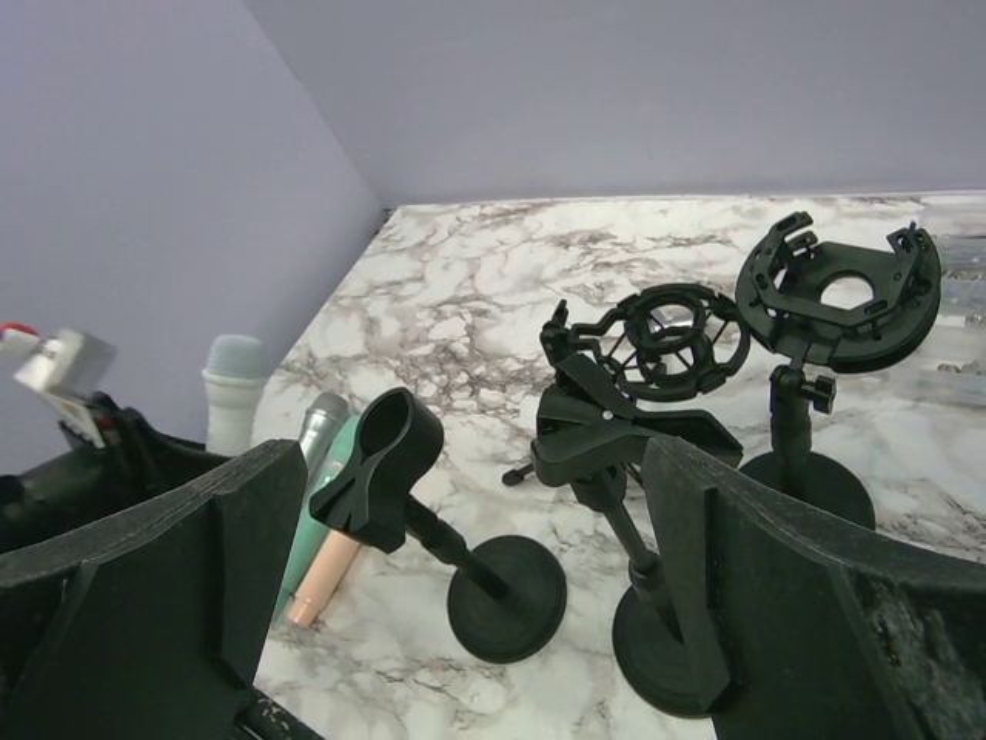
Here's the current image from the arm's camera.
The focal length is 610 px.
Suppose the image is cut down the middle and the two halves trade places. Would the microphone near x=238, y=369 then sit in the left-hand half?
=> No.
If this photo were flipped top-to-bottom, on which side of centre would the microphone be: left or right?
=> Left.
